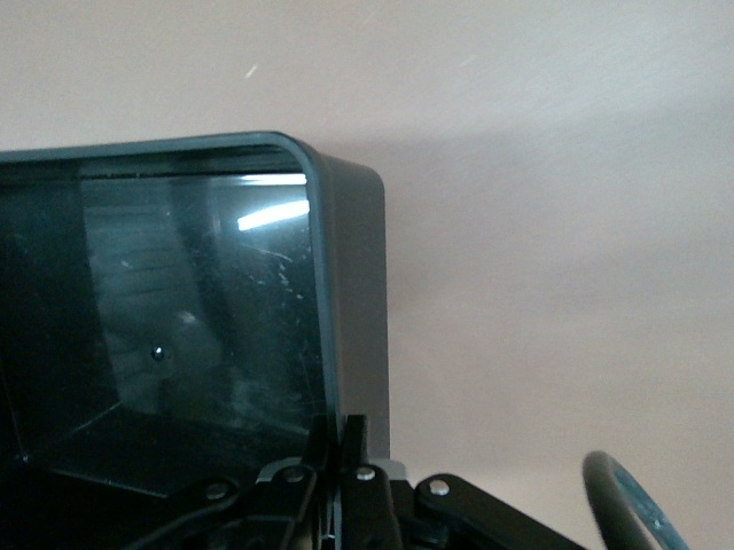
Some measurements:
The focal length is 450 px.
1. Can you measure point <138, 38> to point <79, 268> in centimeters?
about 15.2 centimeters
2. What's the z-distance of point <79, 268> from the camera in centimeters?
about 28.9 centimeters
3. Can you tell if point <382, 194> is closer to the camera than point <400, 416>? Write 1 for yes and 0 for no.
1
4. What is the true 3D distance from point <604, 364> to point <382, 194> in centimeters?
about 20.4 centimeters
5. Which has the larger depth value, point <24, 472> or point <138, 38>?
point <24, 472>
6. How far is point <24, 472> from point <400, 416> in centimeters?
about 28.3 centimeters
